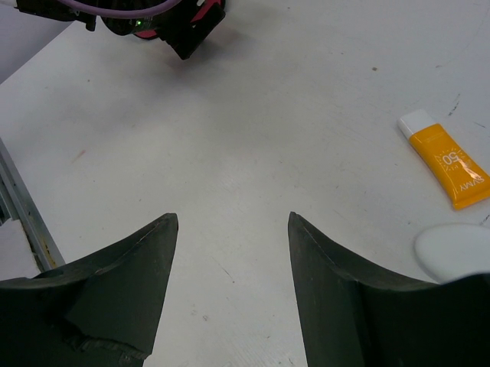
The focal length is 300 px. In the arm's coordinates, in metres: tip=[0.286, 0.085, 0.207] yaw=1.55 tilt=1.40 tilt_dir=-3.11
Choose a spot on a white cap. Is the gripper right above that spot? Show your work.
White cap: at (416, 121)
Where the gripper would land: (290, 290)
Gap right in the picture ~ 0.155 m
Gap up in the picture ~ 0.167 m
Picture right, in the arm's axes = (cos(yaw), sin(yaw)) = (cos(1.55), sin(1.55)) = (0.021, 1.000)
Picture up, in the arm's axes = (-sin(yaw), cos(yaw)) = (-1.000, 0.021)
Move = gap right * picture right + gap up * picture up = 0.155 * (0.021, 1.000) + 0.167 * (-1.000, 0.021) = (-0.164, 0.159) m
New position = tip + move = (0.286, 0.085) + (-0.164, 0.159) = (0.122, 0.244) m
Length of the move = sqrt((-0.164)**2 + 0.159**2) = 0.228 m
Lined up (within 0.02 m)? 0.228 >= 0.02, so no
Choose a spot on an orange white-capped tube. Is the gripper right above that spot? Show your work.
Orange white-capped tube: at (462, 177)
Where the gripper would land: (290, 290)
Gap right in the picture ~ 0.179 m
Gap up in the picture ~ 0.095 m
Picture right, in the arm's axes = (cos(yaw), sin(yaw)) = (cos(1.55), sin(1.55)) = (0.021, 1.000)
Picture up, in the arm's axes = (-sin(yaw), cos(yaw)) = (-1.000, 0.021)
Move = gap right * picture right + gap up * picture up = 0.179 * (0.021, 1.000) + 0.095 * (-1.000, 0.021) = (-0.091, 0.181) m
New position = tip + move = (0.286, 0.085) + (-0.091, 0.181) = (0.195, 0.266) m
Length of the move = sqrt((-0.091)**2 + 0.181**2) = 0.203 m
Lined up (within 0.02 m)? 0.203 >= 0.02, so no
